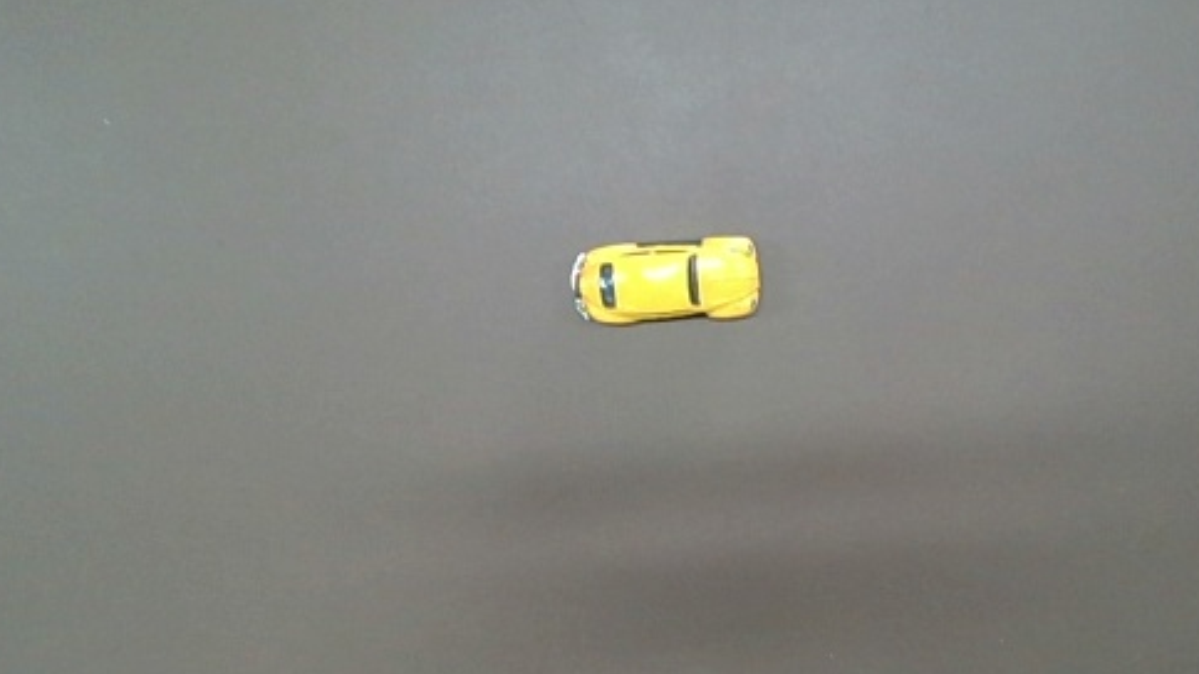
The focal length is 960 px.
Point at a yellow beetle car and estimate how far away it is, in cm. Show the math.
Position in the image: (694, 278)
Edge pixels: (570, 285), (759, 276)
Apparent size = √((759 − 570)² + (285 − 276)²) = 189 px
True size ≈ 11.0 cm
Depth = focal length × true size ÷ apparent size = 960 × 11.0 ÷ 189 = 55.9 cm
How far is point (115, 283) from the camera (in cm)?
59.5
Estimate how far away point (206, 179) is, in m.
0.58
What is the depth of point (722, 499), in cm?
59.8
